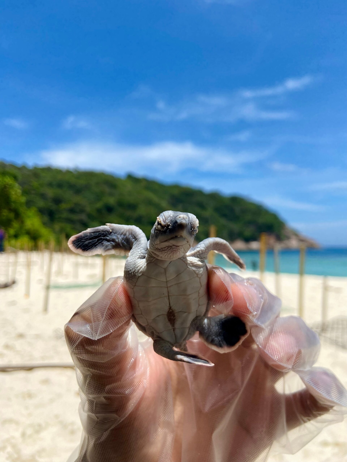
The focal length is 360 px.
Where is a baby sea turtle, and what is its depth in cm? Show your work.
Pixel: (168, 282)
Edges: (113, 224), (224, 351)
Size in pixels = √((224 − 113)² + (351 − 224)²) = 169 px
Real size ≈ 8.2 cm
Distance = focal length × real size / size in pixels = 360 × 8.2 / 169 = 17.5 cm
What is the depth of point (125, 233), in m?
0.20
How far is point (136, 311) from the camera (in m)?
0.17
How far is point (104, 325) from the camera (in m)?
0.17
